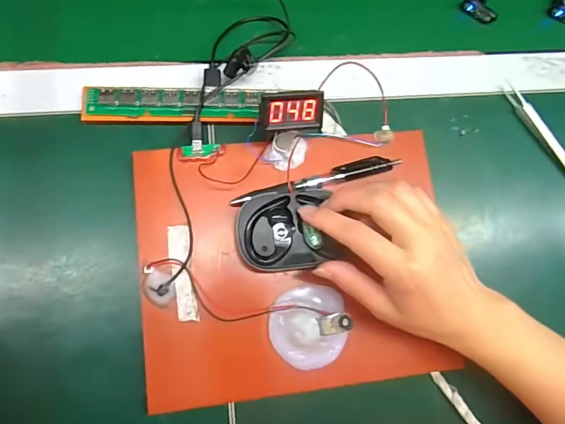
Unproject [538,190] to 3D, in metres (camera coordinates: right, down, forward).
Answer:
(0.239, -0.021, 0.405)

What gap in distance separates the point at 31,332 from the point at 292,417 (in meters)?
0.217

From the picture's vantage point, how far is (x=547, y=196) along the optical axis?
15.88 inches

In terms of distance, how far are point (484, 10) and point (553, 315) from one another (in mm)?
300

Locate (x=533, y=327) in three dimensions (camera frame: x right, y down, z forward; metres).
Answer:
(0.184, 0.084, 0.322)

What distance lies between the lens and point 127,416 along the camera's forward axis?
323mm

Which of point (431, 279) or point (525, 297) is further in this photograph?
point (525, 297)

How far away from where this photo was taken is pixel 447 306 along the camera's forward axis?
290 millimetres

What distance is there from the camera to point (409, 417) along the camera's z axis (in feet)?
1.164

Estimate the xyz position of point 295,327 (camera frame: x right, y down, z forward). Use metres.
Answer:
(0.010, 0.087, 0.324)

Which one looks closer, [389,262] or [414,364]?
[389,262]

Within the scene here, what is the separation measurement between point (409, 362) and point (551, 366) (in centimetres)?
9.9

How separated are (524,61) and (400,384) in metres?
0.328

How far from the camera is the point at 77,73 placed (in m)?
0.348

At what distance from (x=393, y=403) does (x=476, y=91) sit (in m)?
0.291

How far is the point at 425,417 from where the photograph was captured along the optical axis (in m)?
0.354

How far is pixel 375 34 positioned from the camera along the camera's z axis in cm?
58.0

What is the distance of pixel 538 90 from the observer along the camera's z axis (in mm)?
407

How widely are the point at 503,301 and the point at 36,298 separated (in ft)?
1.155

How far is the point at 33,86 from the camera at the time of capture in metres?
0.342

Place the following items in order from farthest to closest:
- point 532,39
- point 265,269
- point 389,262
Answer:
point 532,39, point 265,269, point 389,262

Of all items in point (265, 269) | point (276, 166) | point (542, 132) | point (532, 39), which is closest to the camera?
point (265, 269)
